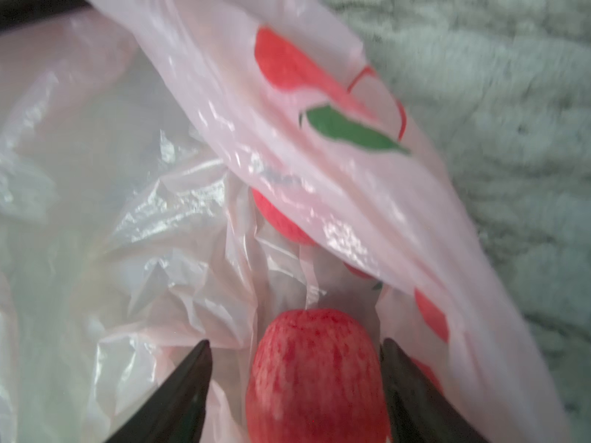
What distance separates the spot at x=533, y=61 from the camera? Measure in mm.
About 188 millimetres from the camera.
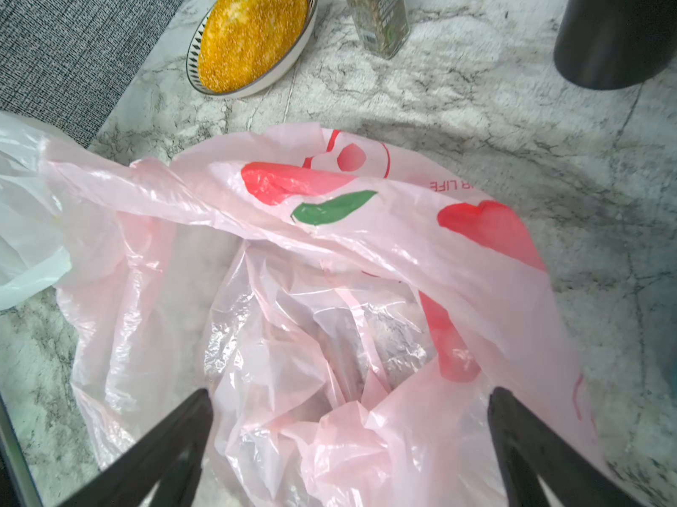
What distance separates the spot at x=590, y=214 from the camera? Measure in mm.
About 200 millimetres from the camera.
